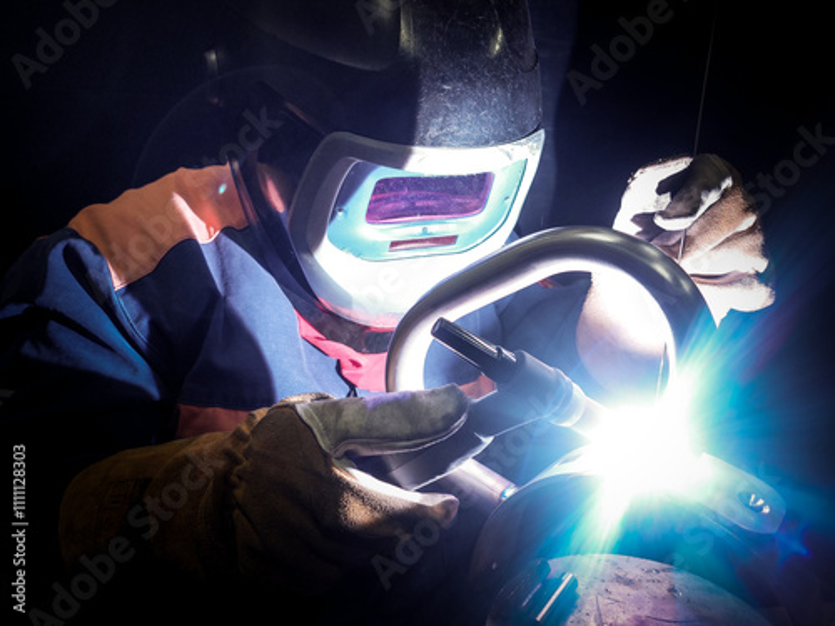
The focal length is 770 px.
deeper of the spot at pixel (546, 493) and the leather work glove @ (271, 493): The leather work glove @ (271, 493)
deeper of the spot at pixel (329, 381) and the spot at pixel (291, 469): The spot at pixel (329, 381)
the spot at pixel (618, 448) camera distance: 46.1 cm
